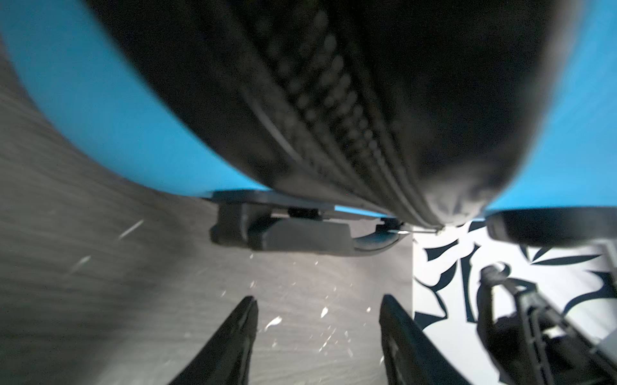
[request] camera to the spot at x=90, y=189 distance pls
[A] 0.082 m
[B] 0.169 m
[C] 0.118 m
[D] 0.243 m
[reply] A
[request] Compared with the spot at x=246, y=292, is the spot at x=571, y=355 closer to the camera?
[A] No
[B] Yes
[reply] A
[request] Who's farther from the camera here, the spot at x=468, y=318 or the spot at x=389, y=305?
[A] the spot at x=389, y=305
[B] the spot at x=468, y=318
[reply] B
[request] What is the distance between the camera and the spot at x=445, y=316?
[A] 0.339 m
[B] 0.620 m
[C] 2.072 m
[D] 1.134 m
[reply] B
